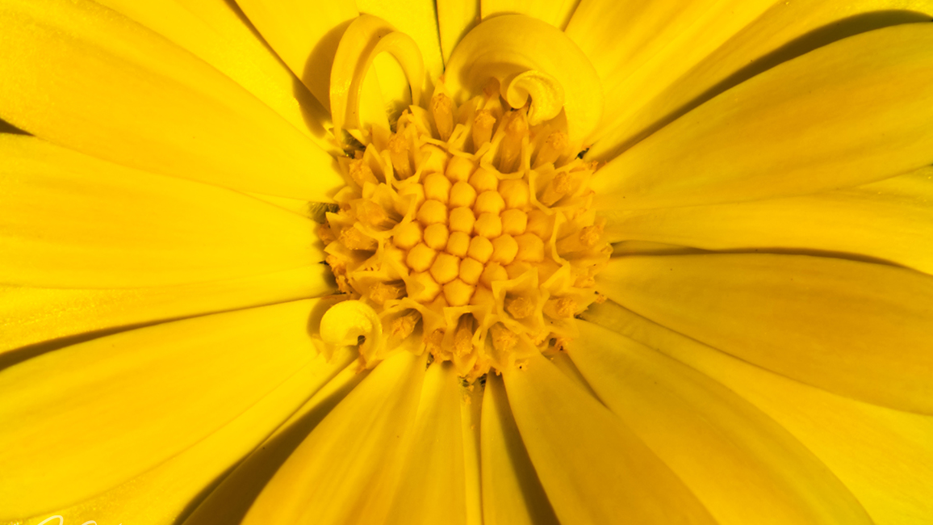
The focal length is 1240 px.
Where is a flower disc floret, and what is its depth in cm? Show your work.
Location: (466, 231)
Edges: (396, 122), (541, 347)
Size in pixels = sqrt((541 - 396)^2 + (347 - 122)^2) = 268 px
Real size ≈ 1.4 cm
Depth = focal length * real size / size in pixels = 1240 * 1.4 / 268 = 6.5 cm
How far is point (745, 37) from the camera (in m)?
0.059
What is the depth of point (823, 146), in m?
0.054
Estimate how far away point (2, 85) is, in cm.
5.0
